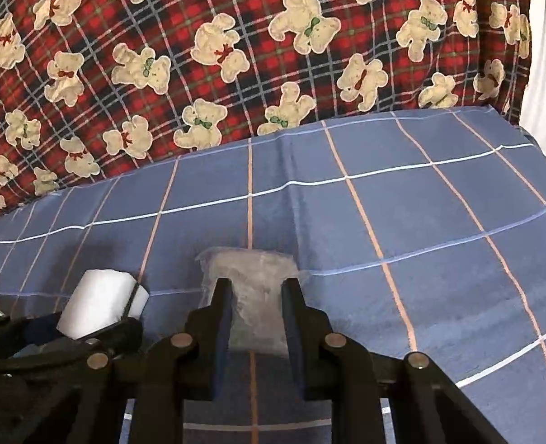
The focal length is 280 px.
Q: Which has the larger depth value, the spot at pixel (457, 205) or the spot at pixel (473, 140)?
1) the spot at pixel (457, 205) 2) the spot at pixel (473, 140)
A: 2)
Q: The spot at pixel (364, 229) — depth?
1) 0.193m 2) 0.288m
A: 1)
Q: Estimate the camera's range to the spot at pixel (355, 248).
1) 0.299m 2) 0.182m
A: 2)
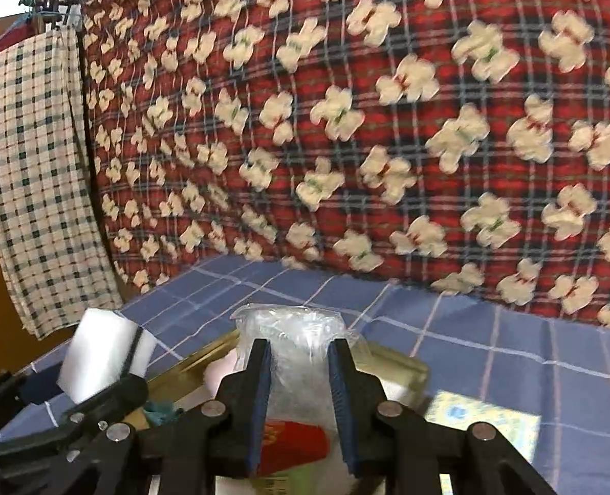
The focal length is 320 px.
Q: Which has the larger depth value, the spot at pixel (292, 199) or the spot at pixel (437, 266)?
1) the spot at pixel (437, 266) 2) the spot at pixel (292, 199)
A: 2)
Q: The spot at pixel (447, 324) — depth?
1) 0.524m 2) 0.361m 3) 0.761m 4) 1.104m
A: 2)
Q: Estimate the camera's range to the spot at pixel (348, 237).
1) 0.235m 2) 0.462m 3) 0.907m 4) 0.120m
A: 2)
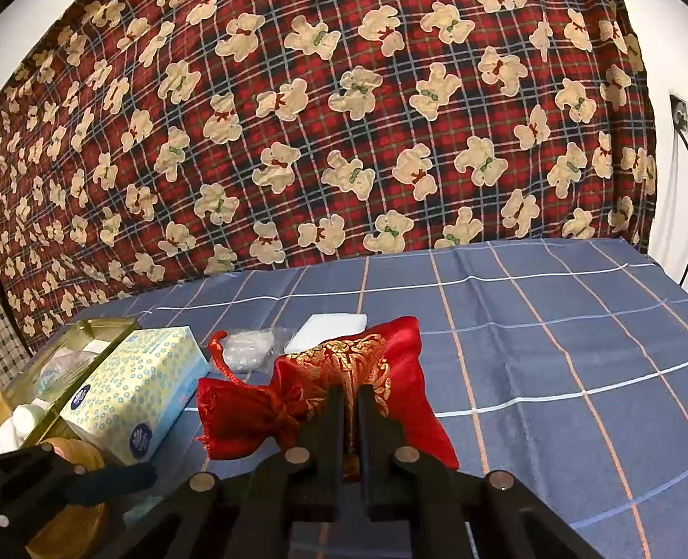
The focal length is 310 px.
Q: Which has the larger depth value, the spot at pixel (252, 404) or the spot at pixel (190, 99)?
1) the spot at pixel (190, 99) 2) the spot at pixel (252, 404)
A: 1)
Q: The spot at pixel (316, 221) — depth?
1) 0.844m 2) 1.614m 3) 3.085m 4) 0.442m
A: 4)
Q: Estimate the camera's range to the spot at pixel (252, 258).
1) 0.479m 2) 1.887m 3) 0.951m 4) 0.242m
A: 1)
